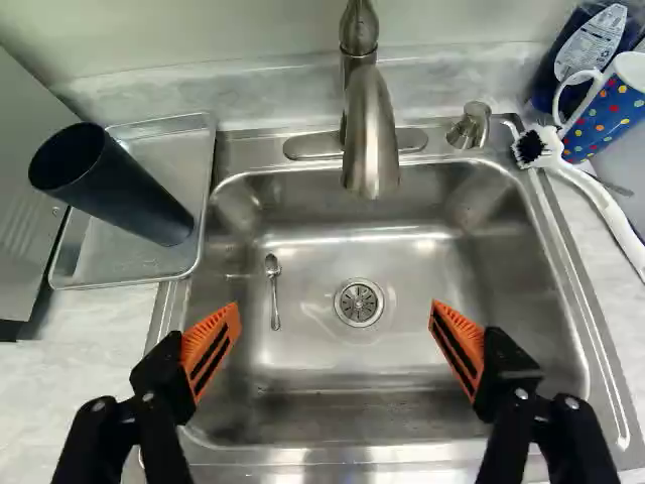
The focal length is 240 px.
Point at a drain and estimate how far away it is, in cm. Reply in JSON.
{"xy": [360, 304], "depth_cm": 54.2}
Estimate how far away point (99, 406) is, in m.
0.099
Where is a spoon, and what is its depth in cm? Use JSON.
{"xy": [274, 294], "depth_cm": 55.7}
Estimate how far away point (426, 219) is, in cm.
54.8
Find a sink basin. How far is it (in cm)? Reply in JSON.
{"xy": [403, 361], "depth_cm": 48.9}
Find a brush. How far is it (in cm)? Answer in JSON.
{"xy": [600, 202], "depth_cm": 37.6}
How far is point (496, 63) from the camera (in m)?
0.403
